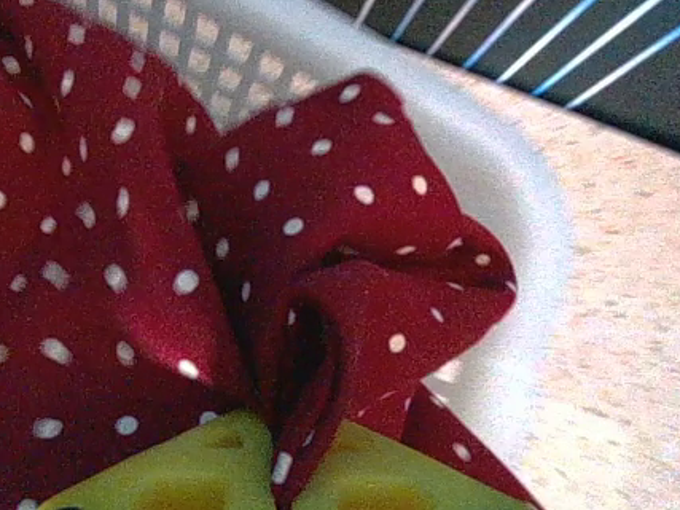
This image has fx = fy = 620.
Prompt: I want to know how far the surface at (327, 206) is from the camera.
Response: 108 millimeters.

Prompt: I want to know how far the surface at (446, 169) is from the camera.
Response: 177 millimeters.

Prompt: Where along the depth axis is the surface at (640, 396), counting from the camera?
Response: 287 millimeters.

Prompt: In this image, is the surface at (163, 461) over 100 millimeters away from the camera? Write 1 for yes and 0 for no.
Response: 0

Prompt: how far the surface at (499, 164) from the surface at (163, 461)
Response: 124 millimeters.

Prompt: How far does the surface at (634, 137) sit from the surface at (640, 396)?
Response: 120 millimeters.

